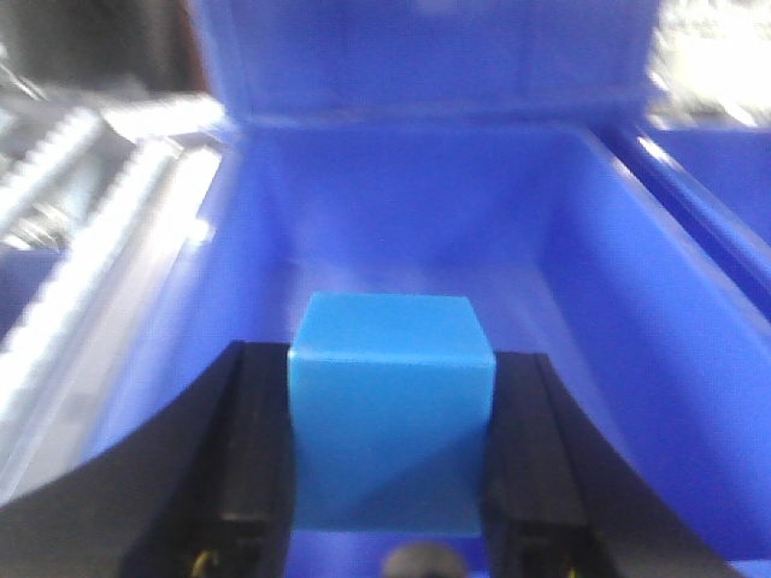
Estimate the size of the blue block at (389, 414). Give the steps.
Real size ≈ 4.4 cm
Edges: (386, 530), (394, 295)
Apparent size = sqrt((394 - 386)^2 + (530 - 295)^2) = 235 px
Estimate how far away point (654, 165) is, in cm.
52.8
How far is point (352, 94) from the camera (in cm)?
59.9
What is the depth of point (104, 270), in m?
0.66
